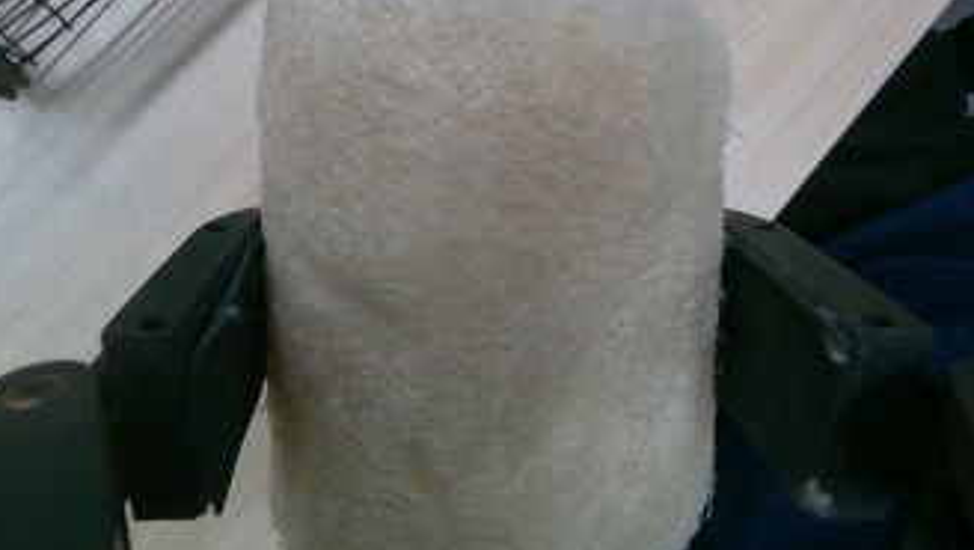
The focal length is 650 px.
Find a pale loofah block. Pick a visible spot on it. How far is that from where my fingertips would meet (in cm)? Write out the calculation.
Where the fingertips would meet: at (477, 251), depth ≈ 11.4 cm
Pale loofah block: at (491, 283), depth ≈ 7.1 cm
Forward = object depth - fingertip depth = 7.1 - 11.4 = -4.3 cm
Right of the fingertips ≈ -0.2 cm
Down from the fingertips ≈ 0.1 cm
Distance = sqrt(forward^2 + right^2 + down^2) = sqrt((-4.3)^2 + (-0.2)^2 + 0.1^2) = 4.3 cm
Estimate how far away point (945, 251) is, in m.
0.308
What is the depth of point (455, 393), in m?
0.073
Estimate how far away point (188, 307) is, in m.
0.071
